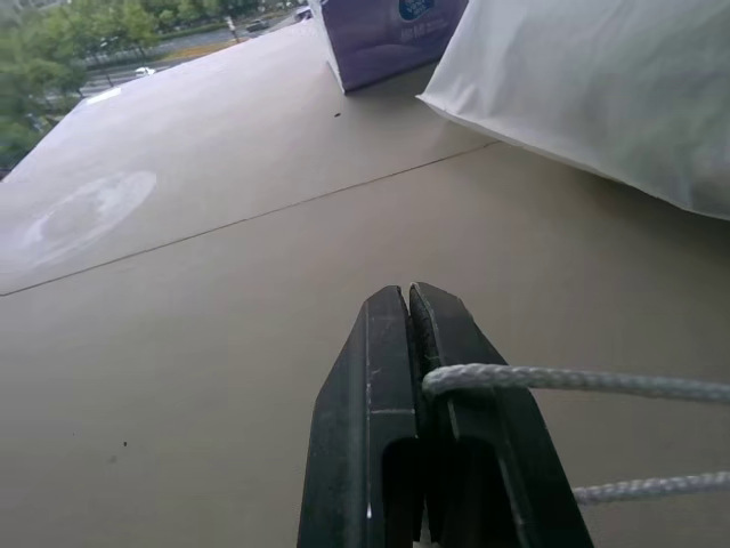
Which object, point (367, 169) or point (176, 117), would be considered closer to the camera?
point (367, 169)

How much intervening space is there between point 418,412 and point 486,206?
160 mm

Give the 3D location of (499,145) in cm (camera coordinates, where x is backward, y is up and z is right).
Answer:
(-24.7, 7.2, 7.4)

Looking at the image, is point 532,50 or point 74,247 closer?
point 532,50

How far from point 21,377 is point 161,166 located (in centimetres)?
20.0

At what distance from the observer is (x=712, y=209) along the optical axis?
146mm

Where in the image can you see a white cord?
(536, 378)

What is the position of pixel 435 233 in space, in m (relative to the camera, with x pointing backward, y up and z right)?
(-0.200, 0.019, 0.031)

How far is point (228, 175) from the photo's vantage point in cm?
31.0

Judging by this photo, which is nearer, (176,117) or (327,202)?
(327,202)

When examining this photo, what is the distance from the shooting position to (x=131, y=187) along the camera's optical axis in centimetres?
34.4

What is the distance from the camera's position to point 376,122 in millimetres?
306

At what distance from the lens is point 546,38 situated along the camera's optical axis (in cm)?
17.8

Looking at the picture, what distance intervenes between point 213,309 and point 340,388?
15.6cm

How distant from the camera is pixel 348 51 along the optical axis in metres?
0.321

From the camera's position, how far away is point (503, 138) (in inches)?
8.52

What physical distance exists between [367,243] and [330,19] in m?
0.183

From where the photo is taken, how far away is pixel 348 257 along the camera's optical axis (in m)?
0.208
